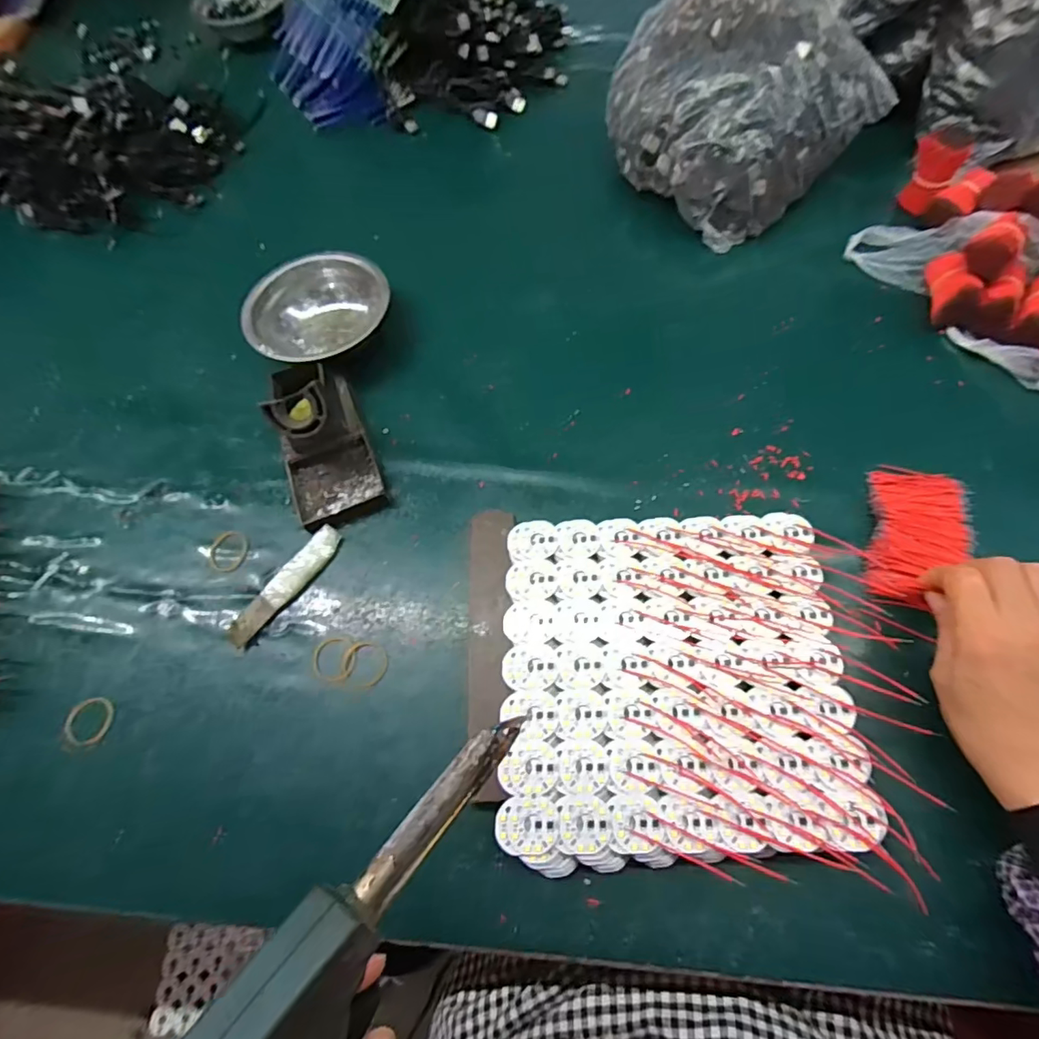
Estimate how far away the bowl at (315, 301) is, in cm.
49.4
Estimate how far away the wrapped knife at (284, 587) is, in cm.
39.7
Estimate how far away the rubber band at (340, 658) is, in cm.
37.7
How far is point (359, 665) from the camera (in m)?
0.372
